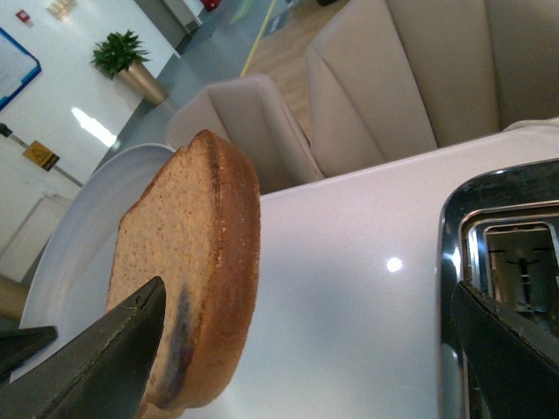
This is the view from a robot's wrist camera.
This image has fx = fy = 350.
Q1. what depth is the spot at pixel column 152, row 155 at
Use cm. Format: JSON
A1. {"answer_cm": 24.9}

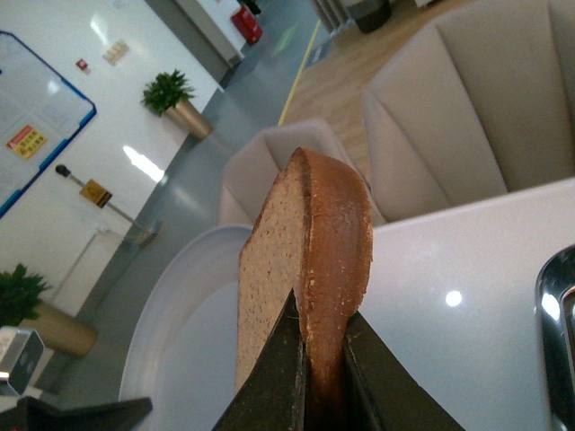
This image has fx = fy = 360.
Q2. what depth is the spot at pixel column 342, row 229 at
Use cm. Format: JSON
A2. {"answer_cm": 8.6}

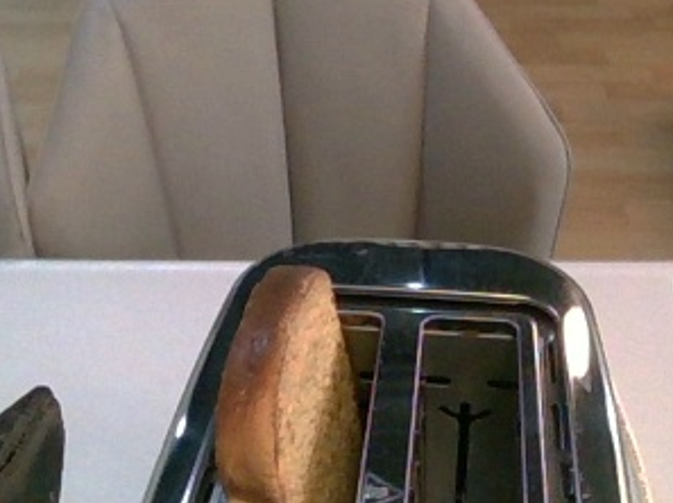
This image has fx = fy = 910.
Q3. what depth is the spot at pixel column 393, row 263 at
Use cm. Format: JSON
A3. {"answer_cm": 37.6}

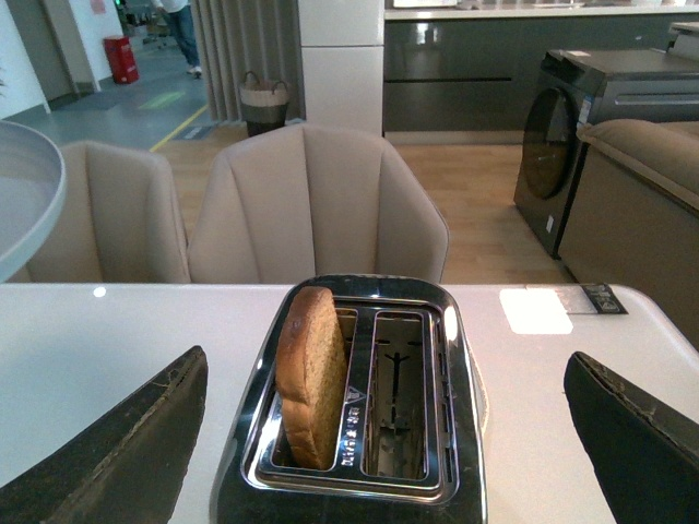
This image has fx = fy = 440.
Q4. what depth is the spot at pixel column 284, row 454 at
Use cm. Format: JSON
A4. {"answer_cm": 26.2}

